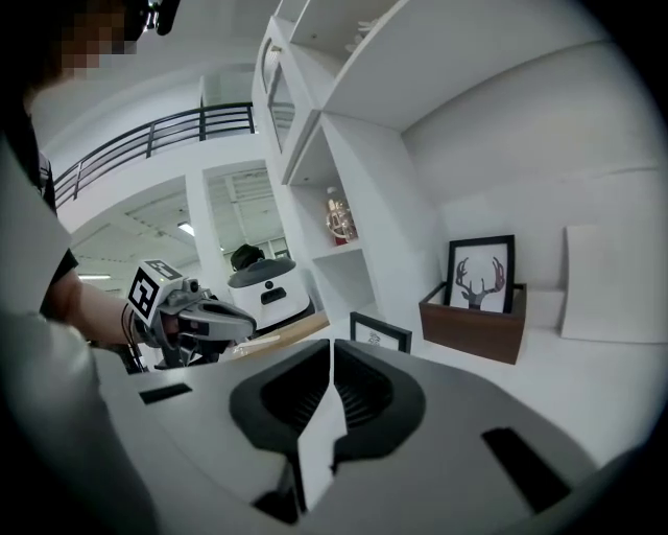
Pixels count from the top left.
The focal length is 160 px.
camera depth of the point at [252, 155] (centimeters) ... 162.3
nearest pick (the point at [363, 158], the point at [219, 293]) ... point at [363, 158]
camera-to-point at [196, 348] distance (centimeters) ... 17.2
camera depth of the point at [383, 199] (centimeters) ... 27.4
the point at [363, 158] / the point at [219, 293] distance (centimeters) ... 173.1
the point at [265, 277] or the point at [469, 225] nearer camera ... point at [469, 225]
